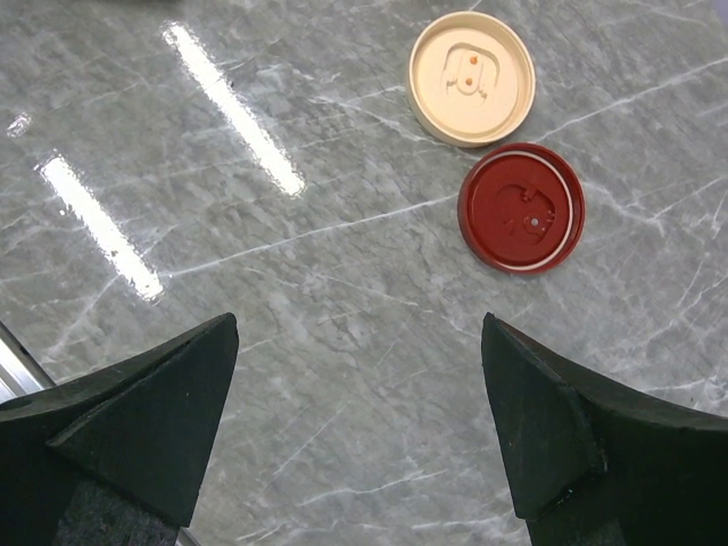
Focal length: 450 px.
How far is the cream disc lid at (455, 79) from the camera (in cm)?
40.7
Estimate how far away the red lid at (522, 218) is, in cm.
40.5
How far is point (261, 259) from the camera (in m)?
0.375
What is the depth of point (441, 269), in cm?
40.2
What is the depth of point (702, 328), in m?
0.449
